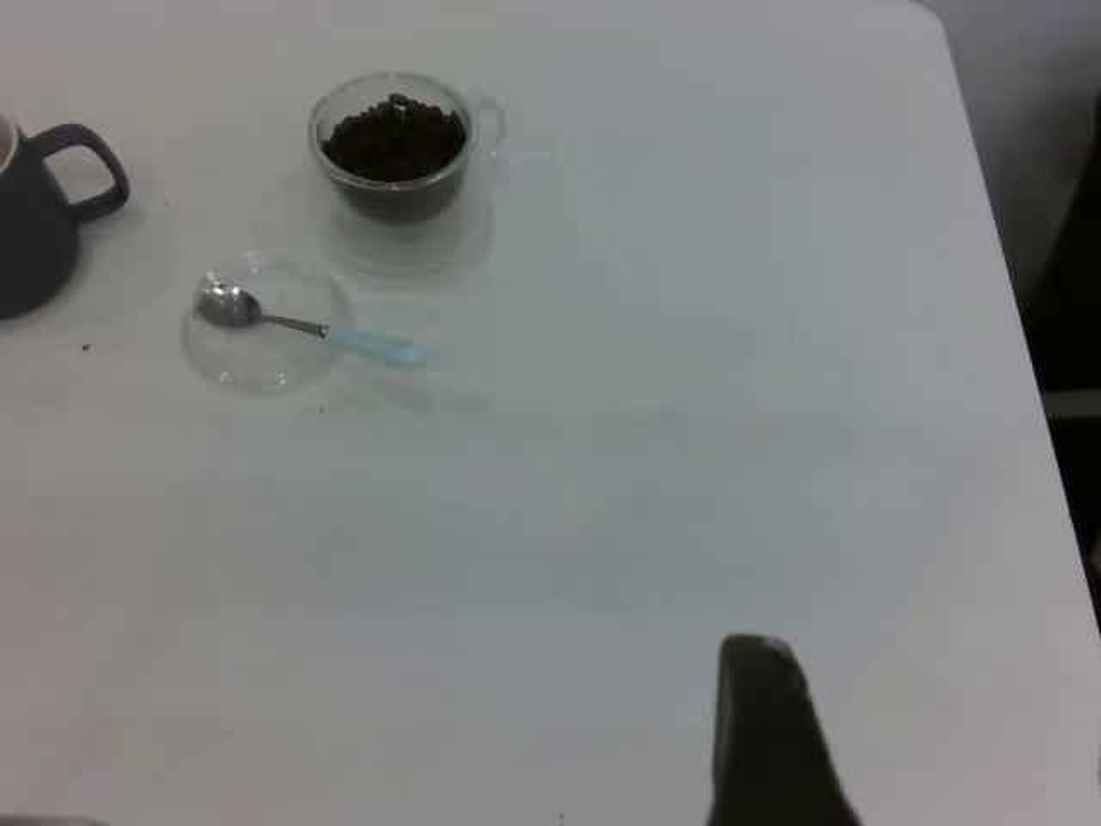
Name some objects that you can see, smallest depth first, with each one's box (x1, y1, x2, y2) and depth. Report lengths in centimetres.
clear glass cup: [308, 72, 504, 225]; 54.5 cm
clear glass cup: [182, 253, 342, 391]; 55.7 cm
spoon with blue handle: [196, 284, 423, 367]; 56.8 cm
brown coffee beans: [322, 93, 466, 182]; 56.9 cm

